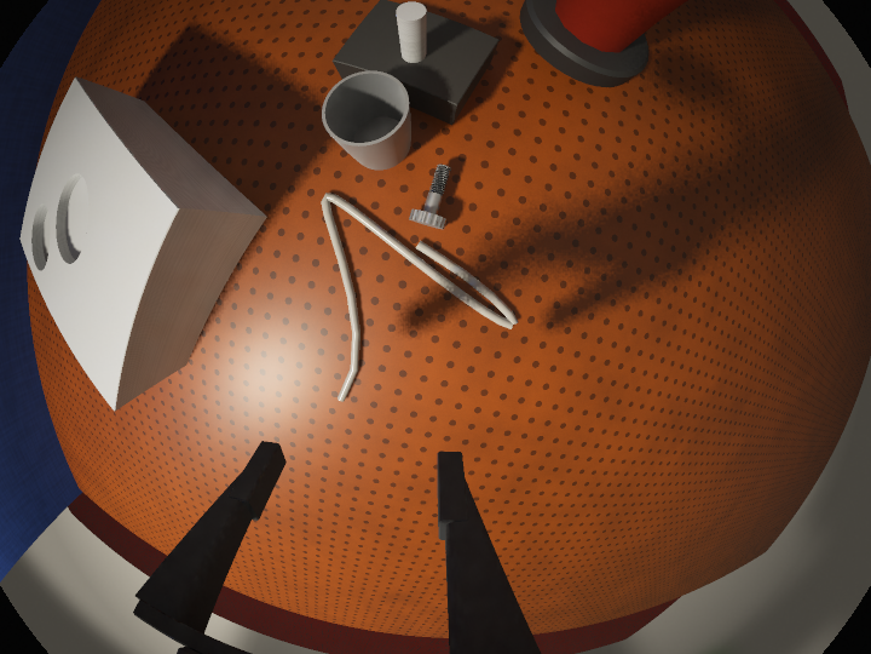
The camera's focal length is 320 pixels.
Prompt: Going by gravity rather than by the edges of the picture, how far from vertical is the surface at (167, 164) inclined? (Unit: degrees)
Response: 0

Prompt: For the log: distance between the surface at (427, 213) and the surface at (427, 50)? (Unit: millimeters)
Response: 89

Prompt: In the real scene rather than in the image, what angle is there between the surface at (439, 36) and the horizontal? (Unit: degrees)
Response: 0

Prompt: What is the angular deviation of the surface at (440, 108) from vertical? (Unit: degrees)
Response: 0

